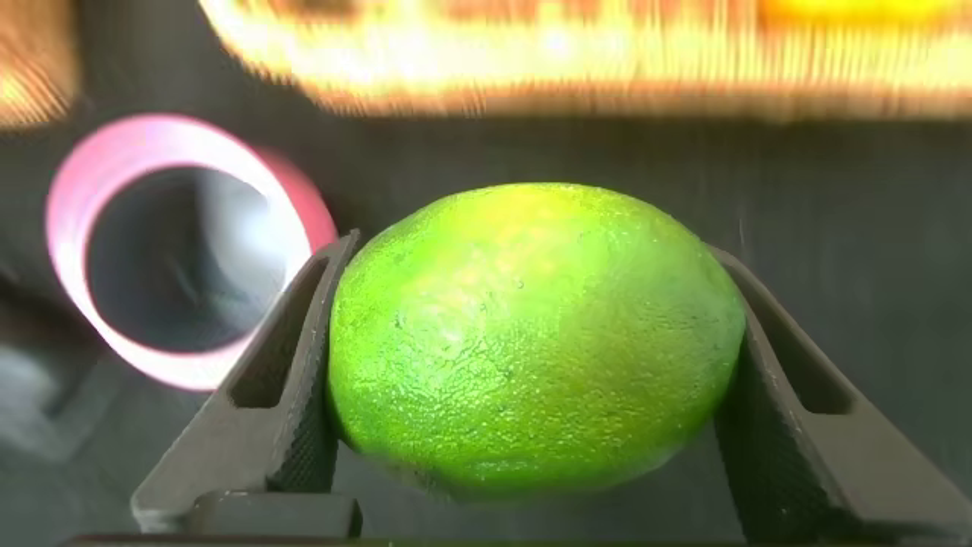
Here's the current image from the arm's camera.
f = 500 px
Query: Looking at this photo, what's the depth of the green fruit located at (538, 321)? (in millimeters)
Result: 77 millimeters
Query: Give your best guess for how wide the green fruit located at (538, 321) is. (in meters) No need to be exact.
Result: 0.05 meters
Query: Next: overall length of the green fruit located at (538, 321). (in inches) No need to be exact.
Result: 3 inches
